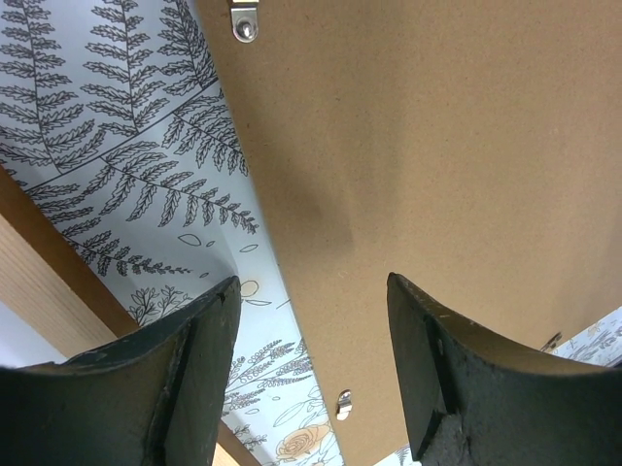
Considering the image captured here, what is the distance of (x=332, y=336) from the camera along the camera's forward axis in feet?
0.629

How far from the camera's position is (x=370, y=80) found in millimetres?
136

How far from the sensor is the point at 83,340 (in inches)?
4.79

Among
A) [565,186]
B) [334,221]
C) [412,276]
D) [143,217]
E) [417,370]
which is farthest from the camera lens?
[565,186]

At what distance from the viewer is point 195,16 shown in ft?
0.343

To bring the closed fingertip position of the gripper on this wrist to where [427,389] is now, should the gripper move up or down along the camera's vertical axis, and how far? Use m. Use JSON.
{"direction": "down", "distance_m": 0.020}

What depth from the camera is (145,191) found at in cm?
12.1

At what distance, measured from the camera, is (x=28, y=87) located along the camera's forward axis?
97 millimetres

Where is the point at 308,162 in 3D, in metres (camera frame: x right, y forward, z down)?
(-0.003, 0.141, -0.026)

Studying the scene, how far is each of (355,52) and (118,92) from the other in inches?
2.97

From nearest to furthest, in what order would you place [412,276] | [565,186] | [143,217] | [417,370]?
[417,370], [143,217], [412,276], [565,186]

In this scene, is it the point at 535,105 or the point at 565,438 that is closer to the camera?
the point at 565,438

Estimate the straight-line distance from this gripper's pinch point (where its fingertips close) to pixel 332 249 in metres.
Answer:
0.022

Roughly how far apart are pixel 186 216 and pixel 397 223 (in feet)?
0.304

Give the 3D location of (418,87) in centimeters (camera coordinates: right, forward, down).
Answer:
(3.9, 14.6, -5.6)

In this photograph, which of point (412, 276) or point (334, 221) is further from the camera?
point (412, 276)

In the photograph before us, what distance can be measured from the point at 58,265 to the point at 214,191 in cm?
5.1

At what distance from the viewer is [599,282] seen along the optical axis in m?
0.302

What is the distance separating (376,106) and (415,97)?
18 mm

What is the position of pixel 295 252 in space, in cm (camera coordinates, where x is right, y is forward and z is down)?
(-0.9, 15.7, 0.8)

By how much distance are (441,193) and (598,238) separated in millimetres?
167

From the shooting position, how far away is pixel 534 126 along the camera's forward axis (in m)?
0.184

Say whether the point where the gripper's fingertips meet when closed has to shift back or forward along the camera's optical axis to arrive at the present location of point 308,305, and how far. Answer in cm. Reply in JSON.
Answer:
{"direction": "forward", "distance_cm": 2.5}

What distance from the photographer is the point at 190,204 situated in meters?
0.129

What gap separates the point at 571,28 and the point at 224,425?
244mm

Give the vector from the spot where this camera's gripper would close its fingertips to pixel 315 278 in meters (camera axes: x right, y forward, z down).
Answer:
(0.001, 0.019, 0.000)

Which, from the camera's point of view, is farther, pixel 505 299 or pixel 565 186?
pixel 505 299
